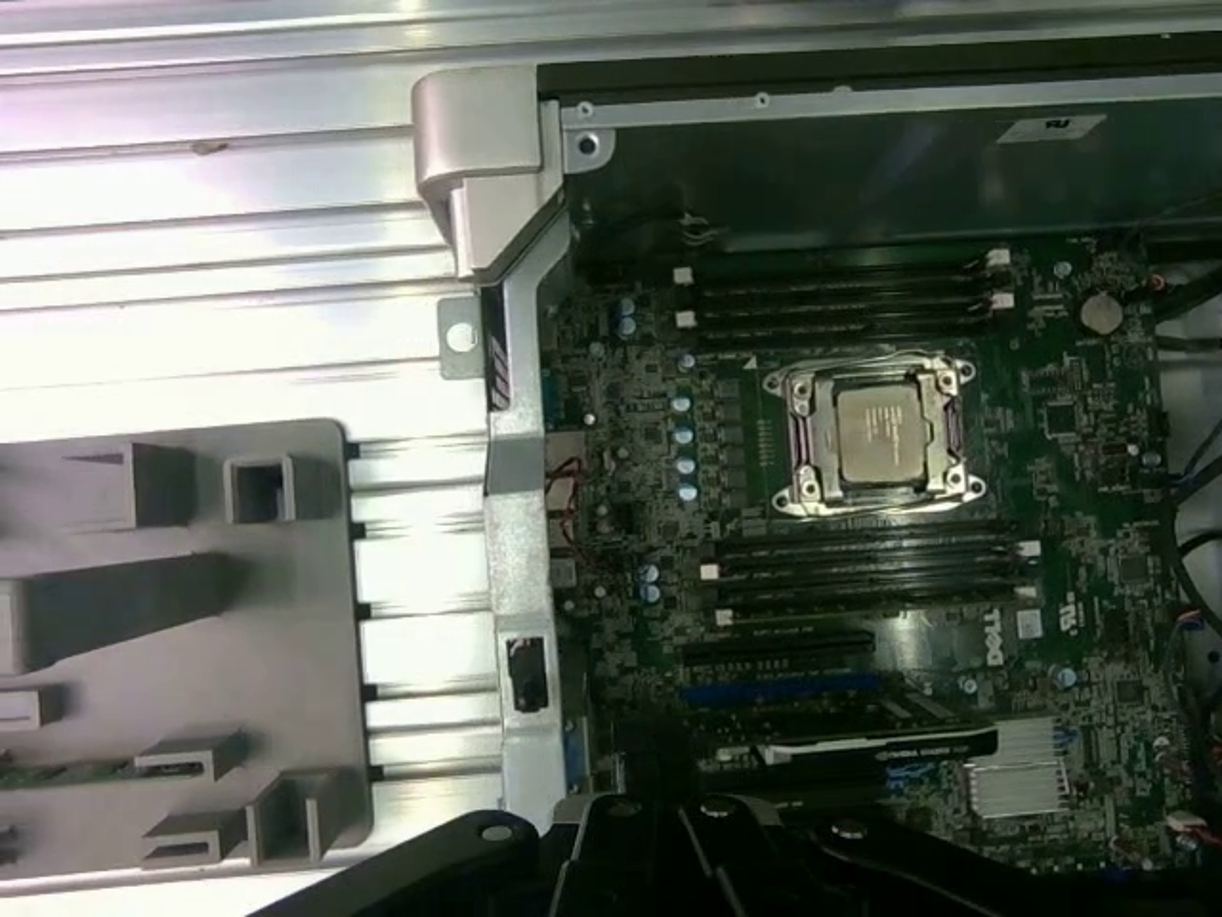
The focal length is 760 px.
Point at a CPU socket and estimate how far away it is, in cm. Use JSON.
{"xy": [875, 425], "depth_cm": 35.3}
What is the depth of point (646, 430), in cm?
35.7
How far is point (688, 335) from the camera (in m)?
0.357
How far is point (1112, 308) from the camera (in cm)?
35.7
